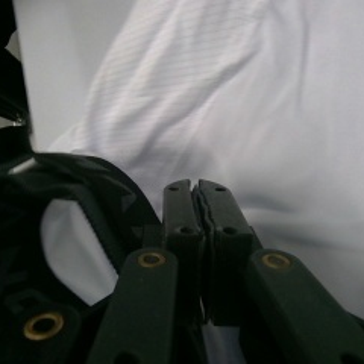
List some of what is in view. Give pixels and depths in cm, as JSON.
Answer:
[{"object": "cloth", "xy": [331, 114], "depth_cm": 11.7}, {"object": "strap", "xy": [2, 249], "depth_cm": 17.4}]

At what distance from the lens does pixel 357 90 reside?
0.11 m

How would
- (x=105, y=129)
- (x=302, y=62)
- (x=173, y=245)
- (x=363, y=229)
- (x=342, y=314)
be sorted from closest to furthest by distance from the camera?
1. (x=342, y=314)
2. (x=173, y=245)
3. (x=363, y=229)
4. (x=302, y=62)
5. (x=105, y=129)

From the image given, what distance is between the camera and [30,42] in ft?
0.80

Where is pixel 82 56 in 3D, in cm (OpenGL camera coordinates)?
(-6.3, 7.9, -20.3)

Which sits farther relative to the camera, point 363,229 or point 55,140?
point 55,140

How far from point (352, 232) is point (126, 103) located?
0.372ft

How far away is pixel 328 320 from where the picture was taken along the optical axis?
0.05 m

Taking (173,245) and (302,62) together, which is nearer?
(173,245)

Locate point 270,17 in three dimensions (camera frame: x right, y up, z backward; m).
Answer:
(0.035, 0.066, -0.134)

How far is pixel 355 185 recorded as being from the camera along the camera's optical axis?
0.357ft

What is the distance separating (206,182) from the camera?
0.13 m

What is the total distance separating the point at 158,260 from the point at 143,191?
0.08 meters

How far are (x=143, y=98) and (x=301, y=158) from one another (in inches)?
3.14

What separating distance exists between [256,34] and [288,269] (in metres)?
0.10

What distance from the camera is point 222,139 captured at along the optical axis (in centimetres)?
13.8

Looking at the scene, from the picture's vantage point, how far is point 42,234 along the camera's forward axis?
0.19m

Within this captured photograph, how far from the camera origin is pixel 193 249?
7.7 cm
